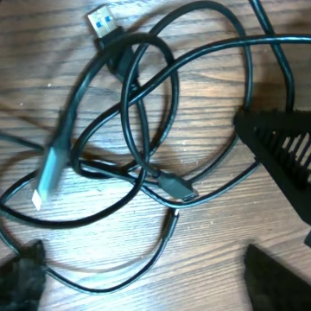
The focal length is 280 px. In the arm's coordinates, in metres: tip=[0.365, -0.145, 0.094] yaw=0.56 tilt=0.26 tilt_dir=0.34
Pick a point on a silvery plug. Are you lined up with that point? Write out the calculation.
Silvery plug: at (48, 173)
Spot straight below the gripper: (108, 133)
Offset right in the image ≈ -0.038 m
Offset up in the image ≈ -0.014 m
Image right, in the arm's axes = (cos(yaw), sin(yaw)) = (cos(0.56), sin(0.56)) = (0.847, 0.531)
Image up, in the arm's axes = (-sin(yaw), cos(yaw)) = (-0.531, 0.847)
Move = offset right · image right + offset up · image up = -0.038 · (0.847, 0.531) + (-0.014) · (-0.531, 0.847) = (-0.025, -0.032) m
Target = tip + move = (0.365, -0.145) + (-0.025, -0.032) = (0.340, -0.177) m
Distance to move = √((-0.025)² + (-0.032)²) = 0.041 m
Lined up (within 0.02 m)? 0.041 ≥ 0.02, so no
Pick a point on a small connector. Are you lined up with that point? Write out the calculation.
Small connector: at (179, 187)
Spot straight below the gripper: (108, 133)
Offset right in the image ≈ 0.045 m
Offset up in the image ≈ -0.038 m
Image right, in the arm's axes = (cos(yaw), sin(yaw)) = (cos(0.56), sin(0.56)) = (0.847, 0.531)
Image up, in the arm's axes = (-sin(yaw), cos(yaw)) = (-0.531, 0.847)
Move = offset right · image right + offset up · image up = 0.045 · (0.847, 0.531) + (-0.038) · (-0.531, 0.847) = (0.058, -0.008) m
Target = tip + move = (0.365, -0.145) + (0.058, -0.008) = (0.423, -0.153) m
Distance to move = √(0.058² + (-0.008)²) = 0.059 m
Lined up (within 0.02 m)? 0.059 ≥ 0.02, so no
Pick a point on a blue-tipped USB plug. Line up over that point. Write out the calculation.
Blue-tipped USB plug: at (102, 20)
Spot straight below the gripper: (108, 133)
Offset right in the image ≈ 0.001 m
Offset up in the image ≈ 0.067 m
Image right, in the arm's axes = (cos(yaw), sin(yaw)) = (cos(0.56), sin(0.56)) = (0.847, 0.531)
Image up, in the arm's axes = (-sin(yaw), cos(yaw)) = (-0.531, 0.847)
Move = offset right · image right + offset up · image up = 0.001 · (0.847, 0.531) + 0.067 · (-0.531, 0.847) = (-0.035, 0.057) m
Target = tip + move = (0.365, -0.145) + (-0.035, 0.057) = (0.330, -0.088) m
Distance to move = √((-0.035)² + 0.057²) = 0.067 m
Lined up already (within 0.02 m)? 0.067 ≥ 0.02, so no
